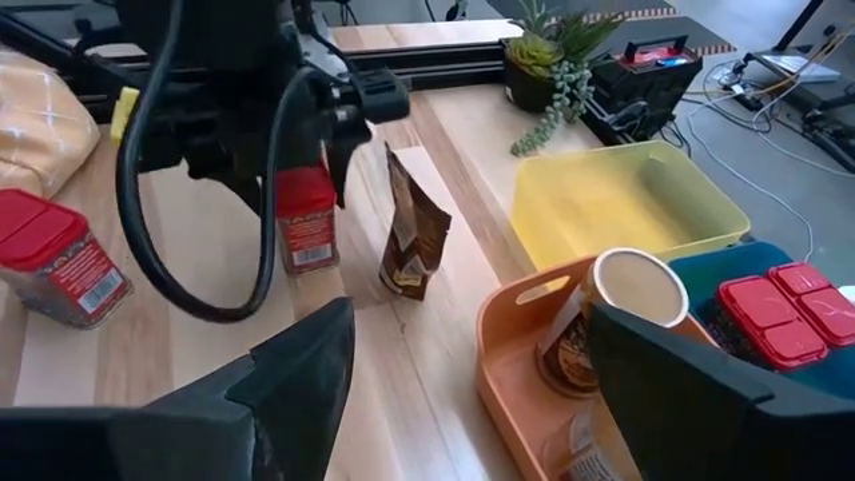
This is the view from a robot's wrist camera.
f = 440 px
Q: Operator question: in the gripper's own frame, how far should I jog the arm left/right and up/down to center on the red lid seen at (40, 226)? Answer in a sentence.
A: The sideways and vertical offset from the gripper's axis to the red lid seen at (40, 226) is 25.5 cm left and 2.9 cm down.
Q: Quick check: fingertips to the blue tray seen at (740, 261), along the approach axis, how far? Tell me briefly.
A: 24.0 cm ahead.
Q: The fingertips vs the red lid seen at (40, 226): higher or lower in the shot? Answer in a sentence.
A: The fingertips are lower in the shot.
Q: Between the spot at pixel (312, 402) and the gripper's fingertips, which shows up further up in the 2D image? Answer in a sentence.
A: In the 2D image, the gripper's fingertips appear further up.
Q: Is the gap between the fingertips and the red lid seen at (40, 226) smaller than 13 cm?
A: no
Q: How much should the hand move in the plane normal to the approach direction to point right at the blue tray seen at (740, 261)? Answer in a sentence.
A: Move the gripper 25.0 cm right and 8.7 cm down.
